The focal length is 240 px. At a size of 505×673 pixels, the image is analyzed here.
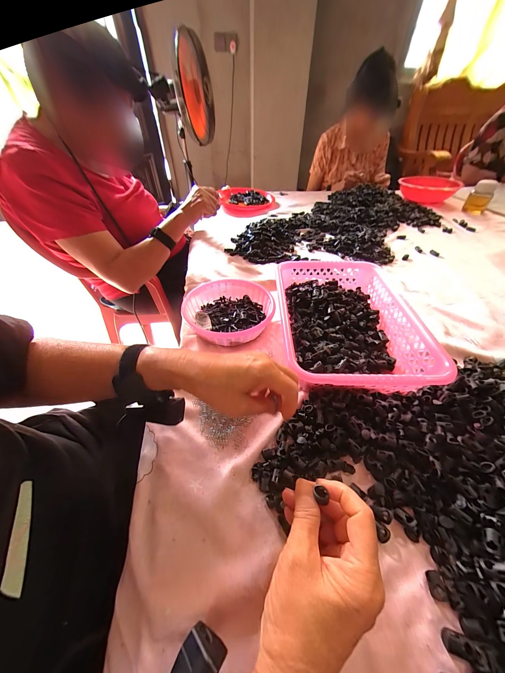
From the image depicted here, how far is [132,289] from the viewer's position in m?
0.600

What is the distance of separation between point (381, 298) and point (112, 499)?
1.711 feet

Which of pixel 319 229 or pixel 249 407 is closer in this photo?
pixel 249 407

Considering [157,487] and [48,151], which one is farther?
[48,151]

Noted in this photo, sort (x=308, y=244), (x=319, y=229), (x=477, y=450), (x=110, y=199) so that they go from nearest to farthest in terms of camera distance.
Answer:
(x=477, y=450) < (x=110, y=199) < (x=308, y=244) < (x=319, y=229)

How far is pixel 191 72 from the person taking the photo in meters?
1.242

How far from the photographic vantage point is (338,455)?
28.7 cm

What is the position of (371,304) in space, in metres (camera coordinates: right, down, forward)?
(0.242, -0.066, 0.480)

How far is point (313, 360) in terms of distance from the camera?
0.349 m

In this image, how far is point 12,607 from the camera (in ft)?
0.669

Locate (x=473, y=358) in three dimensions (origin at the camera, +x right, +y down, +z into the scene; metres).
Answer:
(0.371, 0.037, 0.396)

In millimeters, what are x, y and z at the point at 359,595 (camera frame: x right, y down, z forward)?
(69, 167, 152)

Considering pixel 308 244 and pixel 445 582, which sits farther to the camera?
pixel 308 244

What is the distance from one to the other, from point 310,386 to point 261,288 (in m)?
0.231

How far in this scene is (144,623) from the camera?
0.200m

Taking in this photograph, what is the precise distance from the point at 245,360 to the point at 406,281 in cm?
53.5

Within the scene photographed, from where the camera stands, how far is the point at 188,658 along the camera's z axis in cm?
16.5

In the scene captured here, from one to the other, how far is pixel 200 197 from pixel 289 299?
13.85 inches

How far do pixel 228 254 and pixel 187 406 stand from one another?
1.605ft

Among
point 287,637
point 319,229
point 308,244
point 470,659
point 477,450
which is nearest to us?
point 287,637

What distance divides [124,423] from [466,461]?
1.563 feet

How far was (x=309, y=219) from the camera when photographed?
33.80 inches

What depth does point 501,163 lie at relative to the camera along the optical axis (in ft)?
4.189
